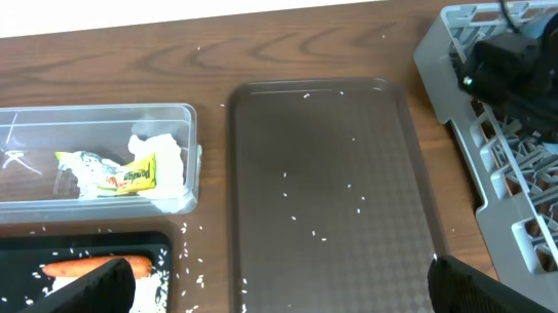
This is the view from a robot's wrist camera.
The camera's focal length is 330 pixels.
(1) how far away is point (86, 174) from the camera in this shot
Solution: 0.465 m
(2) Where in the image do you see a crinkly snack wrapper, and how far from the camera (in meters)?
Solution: (120, 172), 0.468 m
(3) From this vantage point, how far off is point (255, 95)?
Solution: 0.564 m
